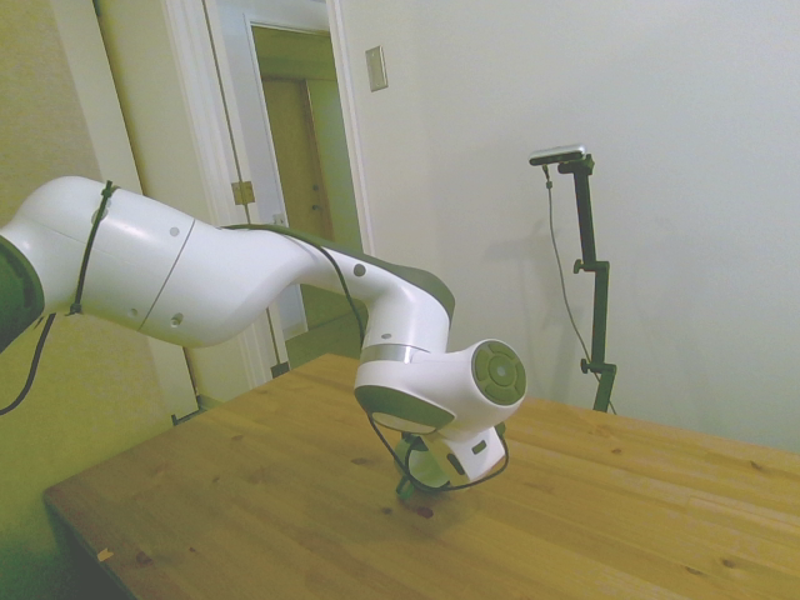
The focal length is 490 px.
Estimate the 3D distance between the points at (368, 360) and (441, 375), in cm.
8.2
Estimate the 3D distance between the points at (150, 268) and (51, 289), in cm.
6.6
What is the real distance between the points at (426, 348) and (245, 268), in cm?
20.6
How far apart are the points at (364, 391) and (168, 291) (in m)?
0.22
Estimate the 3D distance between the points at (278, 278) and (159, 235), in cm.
10.5
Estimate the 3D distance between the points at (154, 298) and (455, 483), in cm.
46.4
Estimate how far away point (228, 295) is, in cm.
40.4
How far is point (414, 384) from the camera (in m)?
0.49
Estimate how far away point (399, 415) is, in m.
0.50
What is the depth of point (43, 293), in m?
0.34
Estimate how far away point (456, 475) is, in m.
0.65
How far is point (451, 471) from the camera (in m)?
0.66
